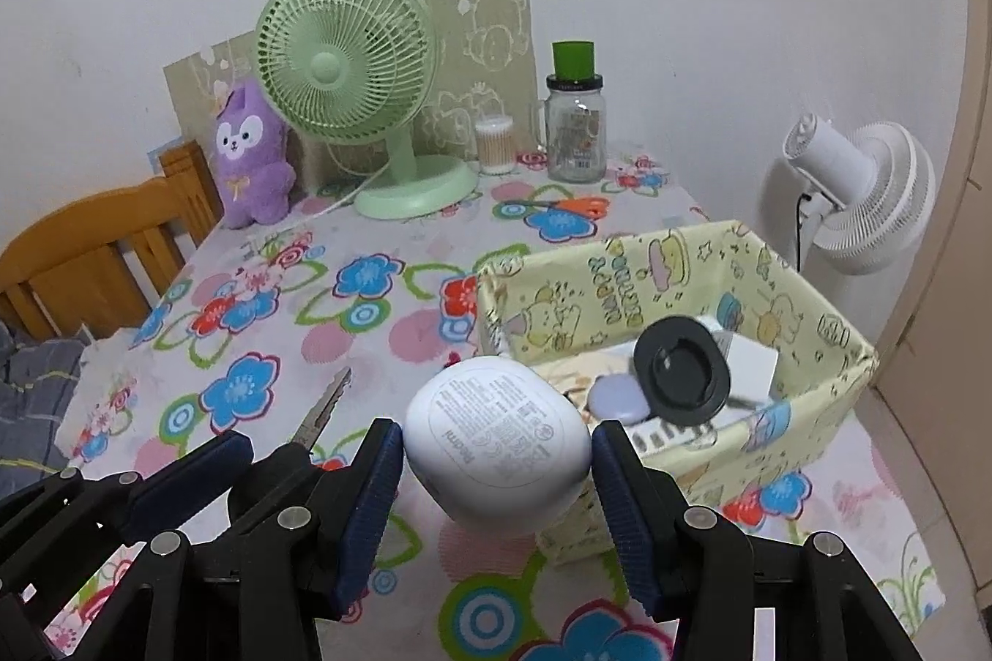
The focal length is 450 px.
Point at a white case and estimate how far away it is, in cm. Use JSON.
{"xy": [498, 452], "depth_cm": 10.9}
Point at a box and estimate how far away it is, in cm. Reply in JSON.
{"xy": [823, 327], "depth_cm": 21.5}
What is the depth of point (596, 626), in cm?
19.0
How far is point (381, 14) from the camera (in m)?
0.36
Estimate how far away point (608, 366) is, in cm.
30.0
